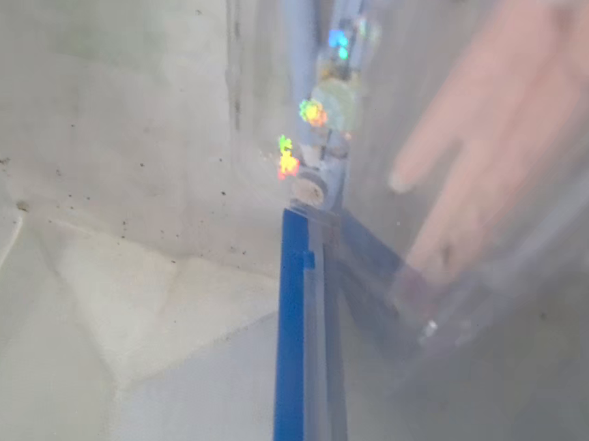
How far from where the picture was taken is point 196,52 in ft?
0.372

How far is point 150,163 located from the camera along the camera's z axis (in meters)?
0.148

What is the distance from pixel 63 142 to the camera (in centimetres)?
14.9

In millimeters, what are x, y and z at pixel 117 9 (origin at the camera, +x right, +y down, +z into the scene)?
(-39, -43, 110)

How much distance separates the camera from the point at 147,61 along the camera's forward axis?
11.9cm

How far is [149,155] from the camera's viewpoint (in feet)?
0.478

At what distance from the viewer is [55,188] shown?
0.170m

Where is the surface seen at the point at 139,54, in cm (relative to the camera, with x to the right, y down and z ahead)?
(-3.7, -3.7, 11.8)

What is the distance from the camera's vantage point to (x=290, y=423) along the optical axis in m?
0.093

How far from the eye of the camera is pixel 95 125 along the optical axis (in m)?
0.140

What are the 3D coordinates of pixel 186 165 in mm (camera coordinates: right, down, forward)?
(-33, -15, 145)

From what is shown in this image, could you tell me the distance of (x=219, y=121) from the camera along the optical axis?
0.129 m

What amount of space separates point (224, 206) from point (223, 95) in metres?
0.044

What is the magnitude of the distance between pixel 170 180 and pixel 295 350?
0.243 feet
